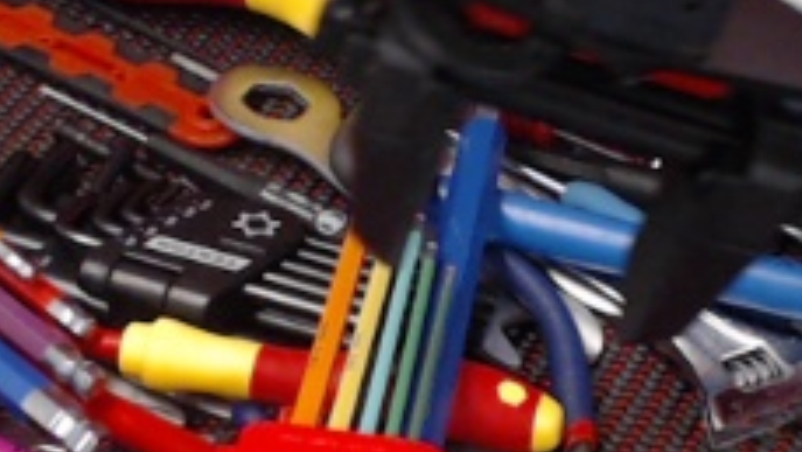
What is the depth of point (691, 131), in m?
0.37
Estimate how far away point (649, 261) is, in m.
0.41
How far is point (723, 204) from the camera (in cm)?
36.9
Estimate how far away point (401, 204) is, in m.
0.38
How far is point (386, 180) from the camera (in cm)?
37.7
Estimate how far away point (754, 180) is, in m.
0.36
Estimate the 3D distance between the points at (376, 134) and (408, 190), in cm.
1.4
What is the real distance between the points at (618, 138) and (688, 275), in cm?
2.9
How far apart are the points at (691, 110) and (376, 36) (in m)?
0.06
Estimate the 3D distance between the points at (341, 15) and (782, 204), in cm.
8.2
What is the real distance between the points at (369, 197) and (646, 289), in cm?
5.8
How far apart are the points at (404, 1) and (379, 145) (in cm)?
2.6
